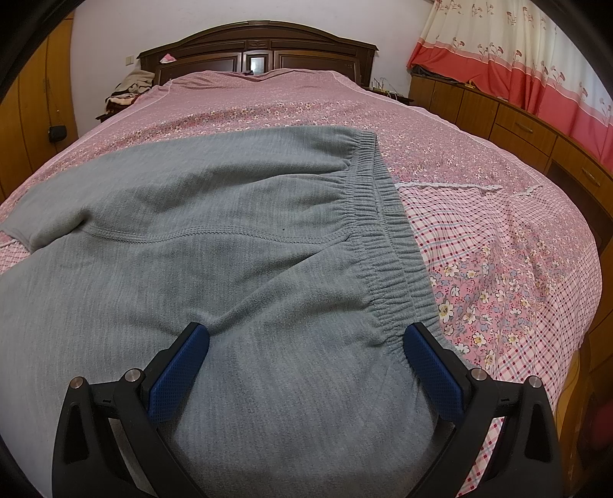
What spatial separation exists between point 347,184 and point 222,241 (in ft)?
0.366

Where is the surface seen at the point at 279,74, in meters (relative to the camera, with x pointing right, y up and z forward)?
(-0.207, 1.518, 1.508)

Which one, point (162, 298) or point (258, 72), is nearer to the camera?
point (162, 298)

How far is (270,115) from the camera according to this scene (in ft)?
1.096

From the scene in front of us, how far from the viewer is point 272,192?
0.164m

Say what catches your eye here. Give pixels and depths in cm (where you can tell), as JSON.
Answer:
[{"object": "low wooden cabinet", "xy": [518, 130]}, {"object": "elastic gathered waistband", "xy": [383, 230], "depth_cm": 14.9}]

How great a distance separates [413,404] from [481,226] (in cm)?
17.0

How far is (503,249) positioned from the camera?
16.2 centimetres

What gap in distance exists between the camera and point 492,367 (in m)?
0.099

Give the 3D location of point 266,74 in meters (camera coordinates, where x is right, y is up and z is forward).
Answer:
(-0.331, 1.590, 1.557)

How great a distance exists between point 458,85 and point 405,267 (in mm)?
2456

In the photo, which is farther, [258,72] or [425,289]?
[258,72]

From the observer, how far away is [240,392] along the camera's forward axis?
82 mm

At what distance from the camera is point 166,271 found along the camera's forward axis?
0.115 metres

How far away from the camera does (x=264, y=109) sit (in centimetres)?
33.0

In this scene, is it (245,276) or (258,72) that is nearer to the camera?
(245,276)

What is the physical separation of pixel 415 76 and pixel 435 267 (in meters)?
2.892

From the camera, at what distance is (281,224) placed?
0.494 ft
